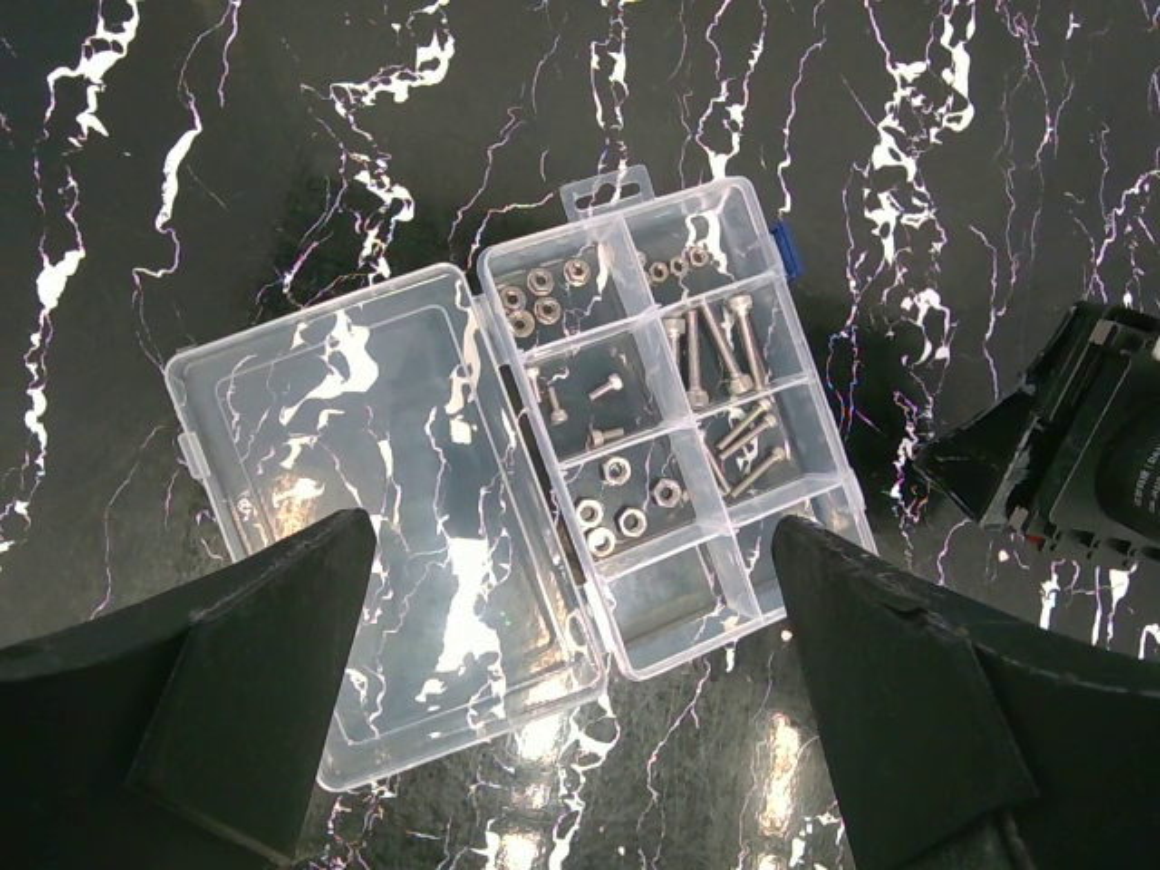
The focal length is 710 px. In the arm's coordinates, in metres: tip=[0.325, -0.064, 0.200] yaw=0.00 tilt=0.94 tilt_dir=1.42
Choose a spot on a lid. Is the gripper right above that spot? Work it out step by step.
Lid: pixel (365, 399)
Where the gripper would land: (493, 506)
Error right in the picture: about -0.060 m
Error up in the picture: about 0.048 m
Picture right, in the arm's axes = (cos(yaw), sin(yaw)) = (cos(0.00), sin(0.00)) = (1.000, 0.000)
Picture up, in the arm's axes = (-sin(yaw), cos(yaw)) = (0.000, 1.000)
Move = error right * picture right + error up * picture up = -0.060 * (1.000, 0.000) + 0.048 * (0.000, 1.000) = (-0.060, 0.048) m
Goal = tip + move = (0.325, -0.064) + (-0.060, 0.048) = (0.265, -0.016) m
Distance to move = sqrt((-0.060)^2 + 0.048^2) = 0.077 m
Lined up (within 0.02 m)? 0.077 >= 0.02, so no
